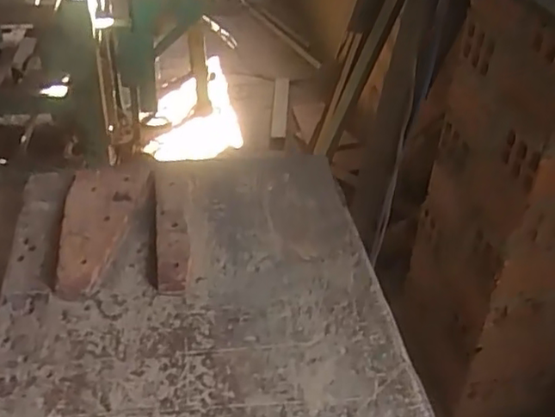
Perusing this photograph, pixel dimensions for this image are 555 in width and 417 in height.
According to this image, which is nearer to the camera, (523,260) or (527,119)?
(527,119)

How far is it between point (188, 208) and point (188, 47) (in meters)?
1.882

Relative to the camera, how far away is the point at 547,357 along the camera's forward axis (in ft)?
4.209

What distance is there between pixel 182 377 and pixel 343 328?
200mm

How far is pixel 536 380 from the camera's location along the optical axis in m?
1.303

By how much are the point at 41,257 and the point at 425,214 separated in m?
0.906

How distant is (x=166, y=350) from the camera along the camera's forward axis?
2.328 ft

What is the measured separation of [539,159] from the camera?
1.015 m

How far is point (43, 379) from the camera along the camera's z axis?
0.667 m

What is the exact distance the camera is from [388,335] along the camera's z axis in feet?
2.439

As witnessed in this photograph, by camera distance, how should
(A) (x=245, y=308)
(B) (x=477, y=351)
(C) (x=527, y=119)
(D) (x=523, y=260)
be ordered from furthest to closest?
(B) (x=477, y=351)
(D) (x=523, y=260)
(C) (x=527, y=119)
(A) (x=245, y=308)

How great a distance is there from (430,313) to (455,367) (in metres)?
0.156

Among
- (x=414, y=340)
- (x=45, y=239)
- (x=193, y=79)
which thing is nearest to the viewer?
(x=45, y=239)

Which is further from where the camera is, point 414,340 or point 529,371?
point 414,340

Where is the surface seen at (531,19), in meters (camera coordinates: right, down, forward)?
(0.395, -0.294, 0.968)

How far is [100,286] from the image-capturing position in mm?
776

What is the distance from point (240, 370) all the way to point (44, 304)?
257 millimetres

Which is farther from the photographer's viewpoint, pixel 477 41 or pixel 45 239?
pixel 477 41

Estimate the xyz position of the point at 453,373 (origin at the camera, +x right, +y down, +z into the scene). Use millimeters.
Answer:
(388, 364, 1376)

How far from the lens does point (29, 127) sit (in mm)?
2289

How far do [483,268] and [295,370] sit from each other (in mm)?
647

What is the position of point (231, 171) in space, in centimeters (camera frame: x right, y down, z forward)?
(-7.8, -6.3, 103.9)

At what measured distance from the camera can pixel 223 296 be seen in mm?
772
